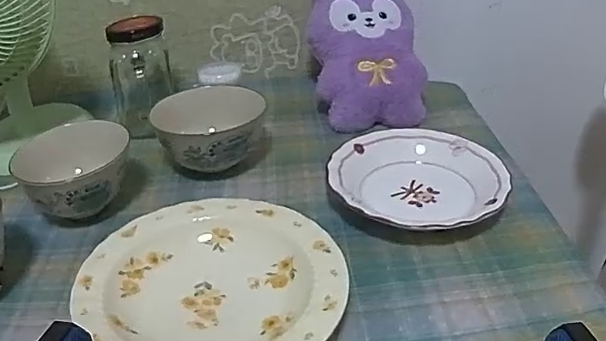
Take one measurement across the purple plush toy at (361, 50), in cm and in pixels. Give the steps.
Actual size ≈ 12.2 cm
Edge pixels: (317, 58), (413, 42)
Size in the image = √((413 − 317)² + (58 − 42)²) = 97 px
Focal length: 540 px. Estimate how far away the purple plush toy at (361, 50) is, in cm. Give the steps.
Distance from the camera = focal length × actual size ÷ size in the image = 540 × 12.2 ÷ 97 = 67.9 cm
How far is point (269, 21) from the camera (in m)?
0.73
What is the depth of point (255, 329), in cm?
37.3
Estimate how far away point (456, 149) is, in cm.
55.6
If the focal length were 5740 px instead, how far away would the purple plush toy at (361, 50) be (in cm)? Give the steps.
Distance from the camera = focal length × actual size ÷ size in the image = 5740 × 12.2 ÷ 97 = 721.9 cm
